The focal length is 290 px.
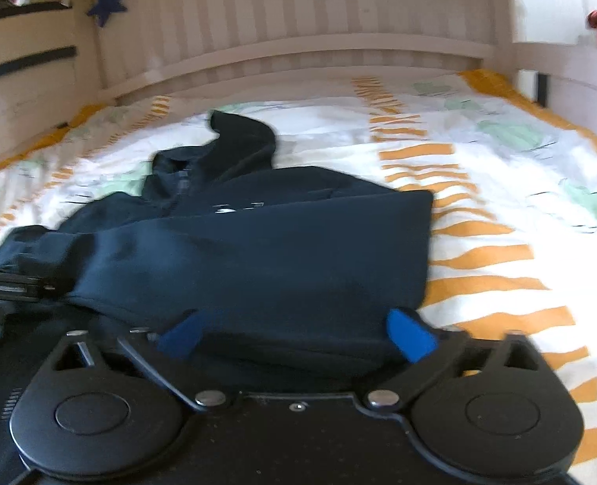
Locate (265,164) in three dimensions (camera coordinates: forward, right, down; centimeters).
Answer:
(32.3, -3.7, -8.9)

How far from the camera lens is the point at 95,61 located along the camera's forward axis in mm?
995

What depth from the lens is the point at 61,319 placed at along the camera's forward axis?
0.489 ft

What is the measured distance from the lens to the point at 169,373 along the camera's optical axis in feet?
0.208

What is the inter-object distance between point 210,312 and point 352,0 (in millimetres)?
1198

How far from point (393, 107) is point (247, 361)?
2.127 feet

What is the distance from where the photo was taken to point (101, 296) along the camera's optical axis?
6.13 inches

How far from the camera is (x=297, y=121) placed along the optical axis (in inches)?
21.10

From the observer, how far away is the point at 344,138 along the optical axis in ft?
1.406

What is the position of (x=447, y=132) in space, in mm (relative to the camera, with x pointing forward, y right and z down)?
(409, 242, -179)

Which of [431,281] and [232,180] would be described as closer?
[431,281]

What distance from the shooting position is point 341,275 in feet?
0.523

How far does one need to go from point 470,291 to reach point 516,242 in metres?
0.066

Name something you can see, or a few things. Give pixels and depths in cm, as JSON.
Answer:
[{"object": "hoodie", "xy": [255, 231], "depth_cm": 21.2}]

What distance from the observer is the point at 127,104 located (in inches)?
44.43

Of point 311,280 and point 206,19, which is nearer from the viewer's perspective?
point 311,280

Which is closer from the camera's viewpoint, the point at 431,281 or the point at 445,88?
the point at 431,281

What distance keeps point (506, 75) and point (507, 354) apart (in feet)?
3.903
